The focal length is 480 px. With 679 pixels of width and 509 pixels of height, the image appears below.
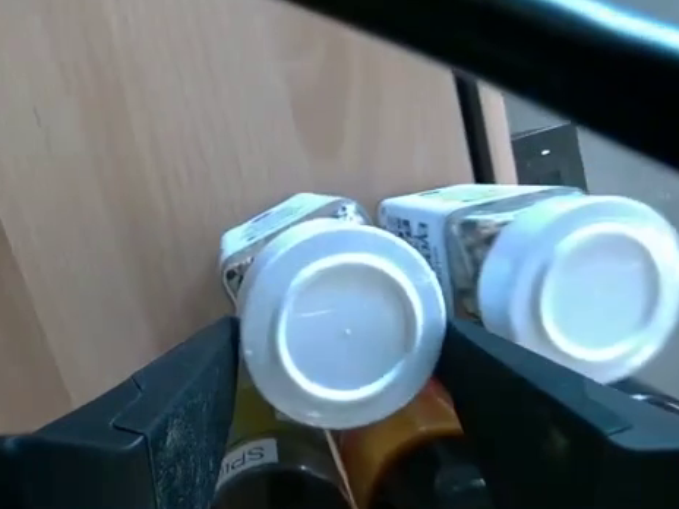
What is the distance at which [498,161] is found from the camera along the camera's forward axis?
0.806 feet

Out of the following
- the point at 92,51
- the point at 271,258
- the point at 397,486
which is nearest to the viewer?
the point at 271,258

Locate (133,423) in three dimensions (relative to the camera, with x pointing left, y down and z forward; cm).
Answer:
(2.6, 2.2, 5.8)

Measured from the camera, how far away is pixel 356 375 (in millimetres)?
101

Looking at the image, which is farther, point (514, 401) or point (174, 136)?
point (174, 136)

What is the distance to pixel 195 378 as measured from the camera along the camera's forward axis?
7.3 centimetres

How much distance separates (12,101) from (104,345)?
0.338 ft

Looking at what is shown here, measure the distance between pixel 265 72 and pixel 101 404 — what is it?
6.18 inches

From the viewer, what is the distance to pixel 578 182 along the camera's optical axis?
23.65 inches

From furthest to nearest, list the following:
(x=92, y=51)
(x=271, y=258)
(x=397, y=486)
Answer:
(x=92, y=51) → (x=397, y=486) → (x=271, y=258)

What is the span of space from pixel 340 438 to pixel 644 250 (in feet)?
0.319

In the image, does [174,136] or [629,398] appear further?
[174,136]

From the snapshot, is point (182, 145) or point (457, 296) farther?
point (182, 145)

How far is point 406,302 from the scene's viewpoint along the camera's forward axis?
101 mm

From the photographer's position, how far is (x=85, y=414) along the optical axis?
0.060 metres

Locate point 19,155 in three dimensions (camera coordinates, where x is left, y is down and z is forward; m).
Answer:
(0.125, -0.039, 0.173)

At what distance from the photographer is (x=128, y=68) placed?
0.177m

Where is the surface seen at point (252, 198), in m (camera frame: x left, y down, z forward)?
(0.037, -0.023, 0.195)

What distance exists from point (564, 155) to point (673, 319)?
526 millimetres

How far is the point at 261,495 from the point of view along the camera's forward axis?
0.123 metres

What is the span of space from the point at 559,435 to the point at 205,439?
2.16 inches

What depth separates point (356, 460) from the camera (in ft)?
0.442

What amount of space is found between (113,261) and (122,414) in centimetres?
14.3
